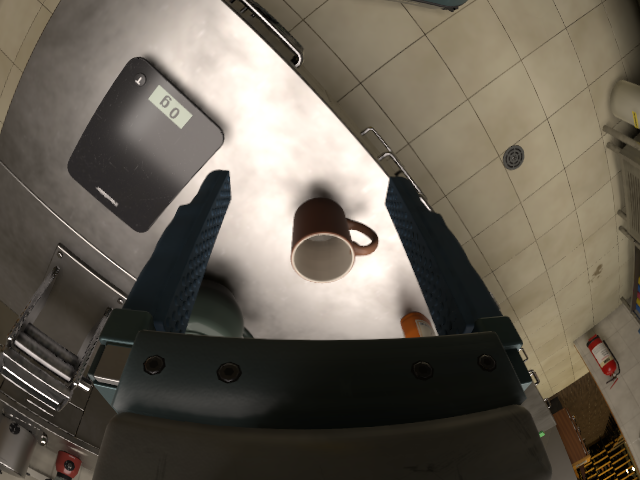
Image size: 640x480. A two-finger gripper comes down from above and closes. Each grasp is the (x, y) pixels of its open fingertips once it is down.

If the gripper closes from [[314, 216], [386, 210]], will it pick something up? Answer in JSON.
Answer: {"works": false, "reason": "finger_hits_object"}

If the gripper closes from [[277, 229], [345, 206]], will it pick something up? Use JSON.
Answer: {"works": false, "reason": "slips"}

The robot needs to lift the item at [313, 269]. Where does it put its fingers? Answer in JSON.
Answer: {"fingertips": [[286, 247], [355, 241]]}

